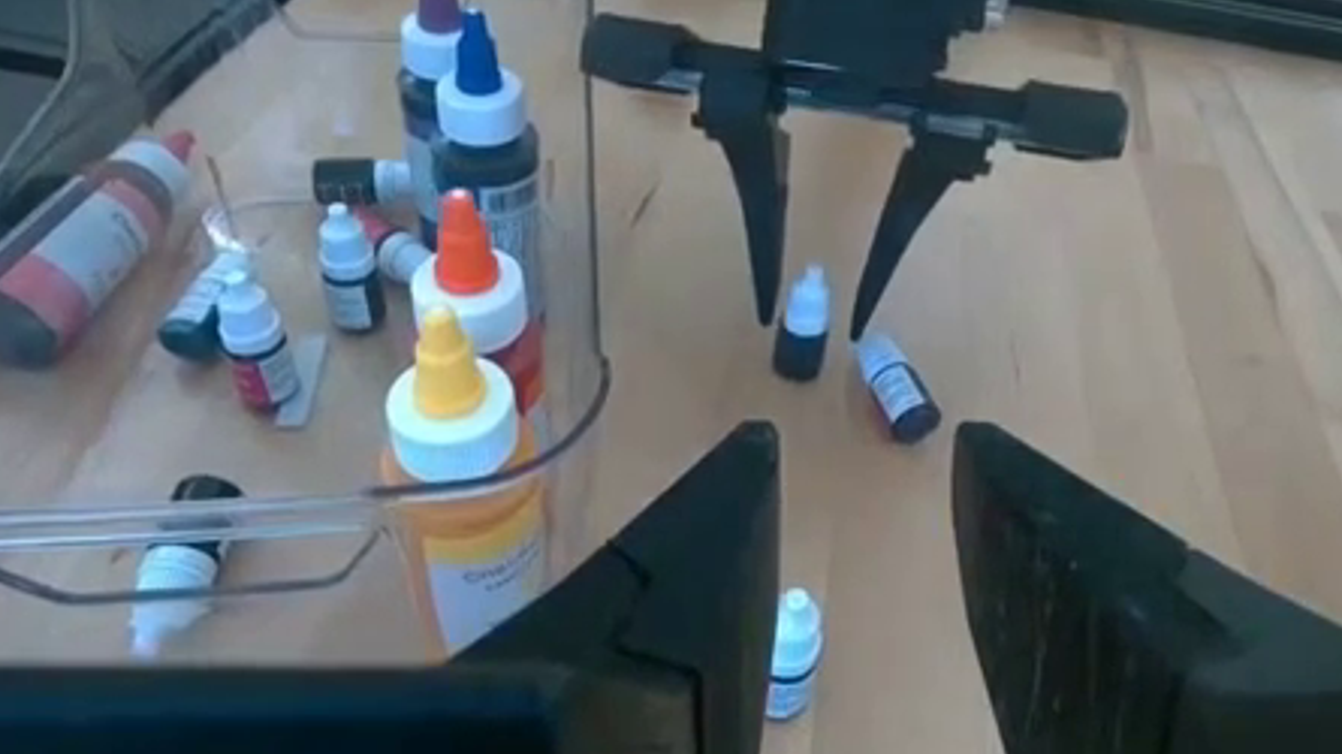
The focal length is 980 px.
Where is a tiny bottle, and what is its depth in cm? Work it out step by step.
Location: (254, 342)
Opposite edges: (231, 271), (276, 406)
Apparent size = √((276 - 231)² + (406 - 271)²) = 142 px
True size ≈ 4.7 cm
Depth = focal length × true size / apparent size = 980 × 4.7 / 142 = 32.4 cm
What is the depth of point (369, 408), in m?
0.327
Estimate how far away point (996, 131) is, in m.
0.313
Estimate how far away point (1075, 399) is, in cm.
37.4
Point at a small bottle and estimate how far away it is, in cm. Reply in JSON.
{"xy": [903, 402], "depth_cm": 33.9}
